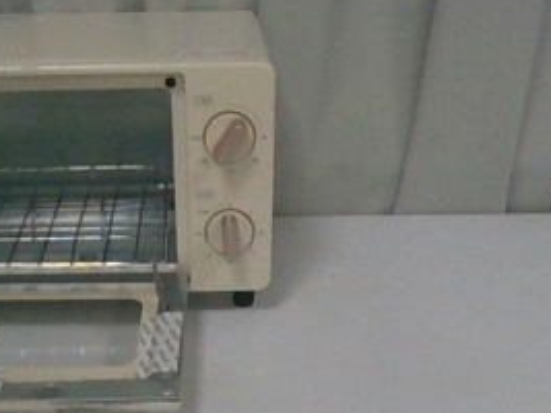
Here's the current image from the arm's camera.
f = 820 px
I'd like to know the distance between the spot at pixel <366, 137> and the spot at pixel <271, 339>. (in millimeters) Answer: Approximately 240 mm.
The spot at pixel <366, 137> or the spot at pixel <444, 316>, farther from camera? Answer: The spot at pixel <366, 137>.
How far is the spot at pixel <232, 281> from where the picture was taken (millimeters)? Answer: Approximately 625 mm.
